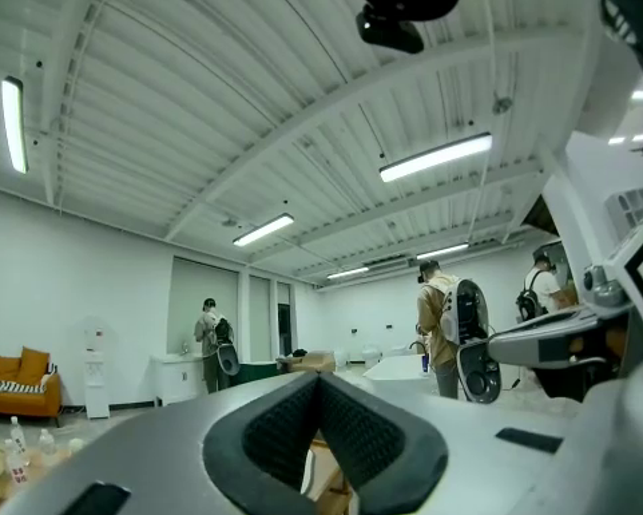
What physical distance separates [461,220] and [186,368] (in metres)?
5.224

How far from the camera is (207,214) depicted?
269.5cm

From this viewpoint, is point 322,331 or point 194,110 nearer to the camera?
point 194,110

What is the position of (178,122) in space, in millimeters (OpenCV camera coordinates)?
(-1209, -1194, 1354)

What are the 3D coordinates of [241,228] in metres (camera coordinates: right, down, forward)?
(-1.311, -0.498, 3.176)

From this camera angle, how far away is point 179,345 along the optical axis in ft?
8.801

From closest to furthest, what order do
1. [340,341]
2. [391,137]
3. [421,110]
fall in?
[421,110], [391,137], [340,341]

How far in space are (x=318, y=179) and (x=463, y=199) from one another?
2.348 meters

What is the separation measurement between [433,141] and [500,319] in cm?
451.7

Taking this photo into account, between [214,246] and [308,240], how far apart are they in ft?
5.884

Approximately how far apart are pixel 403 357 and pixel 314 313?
3.183 metres

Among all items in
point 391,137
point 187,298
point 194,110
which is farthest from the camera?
point 187,298

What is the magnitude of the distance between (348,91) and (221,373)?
3532 millimetres

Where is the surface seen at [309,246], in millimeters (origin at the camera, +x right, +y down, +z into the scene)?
(-246, -224, 4150)

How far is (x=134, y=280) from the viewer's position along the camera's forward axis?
2.311 metres

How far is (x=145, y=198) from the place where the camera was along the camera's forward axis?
209.3cm

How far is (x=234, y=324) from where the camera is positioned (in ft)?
12.380

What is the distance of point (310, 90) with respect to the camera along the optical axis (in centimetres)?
134.4

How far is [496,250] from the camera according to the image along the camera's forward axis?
4.138 meters

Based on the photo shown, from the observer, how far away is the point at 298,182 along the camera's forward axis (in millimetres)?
2363

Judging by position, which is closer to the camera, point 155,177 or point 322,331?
point 155,177

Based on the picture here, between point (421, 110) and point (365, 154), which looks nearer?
point (421, 110)

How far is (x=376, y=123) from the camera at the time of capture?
5.495 ft
